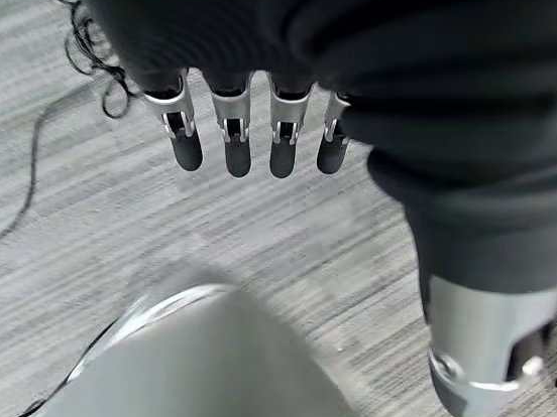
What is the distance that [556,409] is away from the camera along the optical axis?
2.114 ft

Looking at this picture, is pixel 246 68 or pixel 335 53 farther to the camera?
pixel 246 68

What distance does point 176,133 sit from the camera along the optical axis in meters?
0.156

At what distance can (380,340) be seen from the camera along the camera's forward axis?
61.1cm

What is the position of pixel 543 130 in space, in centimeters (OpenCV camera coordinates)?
(4.2, -1.2, 5.1)

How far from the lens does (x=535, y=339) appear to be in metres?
0.077

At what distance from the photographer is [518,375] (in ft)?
0.271

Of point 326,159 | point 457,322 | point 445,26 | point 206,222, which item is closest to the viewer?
point 445,26

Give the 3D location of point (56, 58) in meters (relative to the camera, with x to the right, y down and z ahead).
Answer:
(-0.435, -0.292, 0.638)

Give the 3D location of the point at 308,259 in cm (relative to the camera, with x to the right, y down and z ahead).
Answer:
(6.0, 10.3, 62.5)

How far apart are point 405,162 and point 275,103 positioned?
0.319 feet

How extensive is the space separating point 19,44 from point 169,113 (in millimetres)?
727

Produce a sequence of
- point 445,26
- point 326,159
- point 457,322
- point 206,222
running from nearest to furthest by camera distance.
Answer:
point 445,26 < point 457,322 < point 326,159 < point 206,222

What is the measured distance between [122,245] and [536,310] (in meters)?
0.630

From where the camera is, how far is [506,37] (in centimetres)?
4.5

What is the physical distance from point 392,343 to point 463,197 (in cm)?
64.2

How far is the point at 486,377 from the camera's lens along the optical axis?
8.4cm

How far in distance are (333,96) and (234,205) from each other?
1.744 ft

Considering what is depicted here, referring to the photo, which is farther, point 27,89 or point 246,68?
point 27,89

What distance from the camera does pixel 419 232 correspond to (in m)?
0.080

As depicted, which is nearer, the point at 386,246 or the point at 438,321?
the point at 438,321

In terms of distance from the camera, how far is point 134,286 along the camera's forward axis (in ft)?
1.900

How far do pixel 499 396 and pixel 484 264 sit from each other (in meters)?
0.048
